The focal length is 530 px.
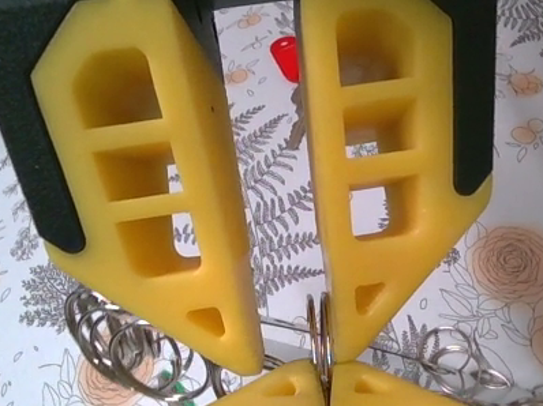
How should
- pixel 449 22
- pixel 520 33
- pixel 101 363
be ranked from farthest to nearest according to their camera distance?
1. pixel 520 33
2. pixel 101 363
3. pixel 449 22

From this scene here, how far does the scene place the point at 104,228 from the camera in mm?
80

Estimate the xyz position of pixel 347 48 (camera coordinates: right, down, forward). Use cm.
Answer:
(1.2, -2.4, 8.1)

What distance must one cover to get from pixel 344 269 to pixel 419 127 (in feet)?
0.080

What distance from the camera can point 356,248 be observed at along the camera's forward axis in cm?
8.1

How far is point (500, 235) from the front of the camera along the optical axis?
0.819 feet

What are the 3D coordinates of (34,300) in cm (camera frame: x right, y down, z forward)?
(-12.6, 5.2, 29.8)

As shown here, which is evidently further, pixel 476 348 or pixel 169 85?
pixel 476 348

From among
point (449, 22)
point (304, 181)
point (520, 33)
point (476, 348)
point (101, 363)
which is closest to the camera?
point (449, 22)

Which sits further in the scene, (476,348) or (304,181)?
(304,181)

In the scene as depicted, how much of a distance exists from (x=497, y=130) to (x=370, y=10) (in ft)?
0.790

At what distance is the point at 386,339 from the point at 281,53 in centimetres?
20.6

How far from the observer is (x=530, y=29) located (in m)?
0.318

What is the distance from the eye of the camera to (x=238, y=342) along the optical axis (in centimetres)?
8.7

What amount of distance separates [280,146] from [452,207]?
0.239 meters

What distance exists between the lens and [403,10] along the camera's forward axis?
70 millimetres

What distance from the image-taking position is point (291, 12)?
1.254 ft

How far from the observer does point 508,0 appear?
0.336m

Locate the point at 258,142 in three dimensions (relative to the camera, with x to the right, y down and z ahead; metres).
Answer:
(-0.007, -0.036, 0.320)

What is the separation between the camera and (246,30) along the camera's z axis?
0.383 m

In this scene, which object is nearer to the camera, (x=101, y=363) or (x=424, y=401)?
(x=424, y=401)

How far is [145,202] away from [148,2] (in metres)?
0.027

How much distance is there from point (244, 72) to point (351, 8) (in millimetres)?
296
